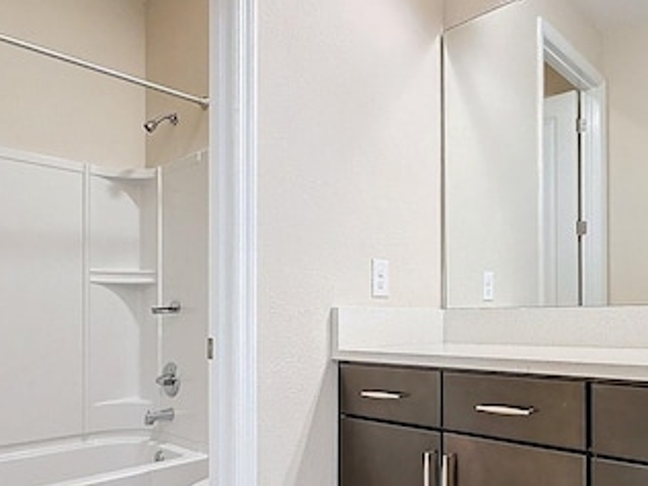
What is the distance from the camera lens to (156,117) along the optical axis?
337 centimetres

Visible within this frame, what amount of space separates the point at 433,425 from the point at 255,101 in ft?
3.02

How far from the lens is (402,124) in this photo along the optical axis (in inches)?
75.9

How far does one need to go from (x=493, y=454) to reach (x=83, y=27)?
121 inches

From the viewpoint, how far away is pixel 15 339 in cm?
282

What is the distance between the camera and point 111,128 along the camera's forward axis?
3.34 m

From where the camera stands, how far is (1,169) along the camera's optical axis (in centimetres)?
292

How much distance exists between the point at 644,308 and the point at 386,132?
0.96 meters

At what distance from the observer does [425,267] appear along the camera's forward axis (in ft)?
6.33

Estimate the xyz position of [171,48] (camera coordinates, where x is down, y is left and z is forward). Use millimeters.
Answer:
(-992, 765, 3325)

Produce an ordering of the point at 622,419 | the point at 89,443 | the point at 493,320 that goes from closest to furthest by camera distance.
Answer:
the point at 622,419
the point at 493,320
the point at 89,443

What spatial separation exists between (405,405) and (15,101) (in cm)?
256

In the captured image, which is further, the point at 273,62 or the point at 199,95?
the point at 199,95

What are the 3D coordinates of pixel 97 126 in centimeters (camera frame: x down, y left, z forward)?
(-58, 115, 329)

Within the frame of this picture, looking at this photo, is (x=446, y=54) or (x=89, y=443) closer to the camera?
(x=446, y=54)

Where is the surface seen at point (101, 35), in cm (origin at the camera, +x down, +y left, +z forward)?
(-105, 113, 339)

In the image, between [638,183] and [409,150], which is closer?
[638,183]

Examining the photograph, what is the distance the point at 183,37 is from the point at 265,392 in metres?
2.34

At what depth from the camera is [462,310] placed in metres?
1.94

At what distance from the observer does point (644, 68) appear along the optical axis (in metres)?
1.66

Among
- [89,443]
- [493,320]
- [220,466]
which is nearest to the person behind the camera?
[220,466]

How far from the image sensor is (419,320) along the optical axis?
1.86 meters

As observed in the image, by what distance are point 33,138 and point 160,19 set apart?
3.09ft
